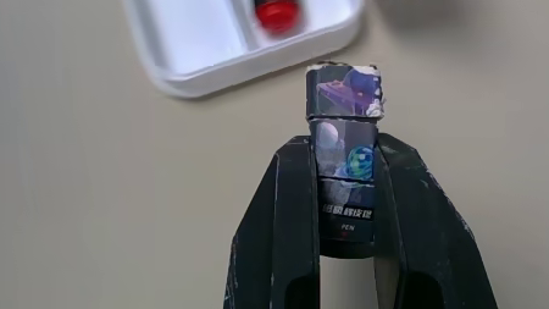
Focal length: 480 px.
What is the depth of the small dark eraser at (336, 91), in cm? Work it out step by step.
Actual size ≈ 1.8 cm
Edges: (306, 91), (382, 92)
Apparent size = sqrt((382 - 306)^2 + (92 - 91)^2) = 76 px
Depth = focal length * actual size / apparent size = 480 * 1.8 / 76 = 11.4 cm
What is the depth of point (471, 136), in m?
0.18
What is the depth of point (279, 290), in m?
0.08
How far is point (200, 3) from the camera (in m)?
0.19
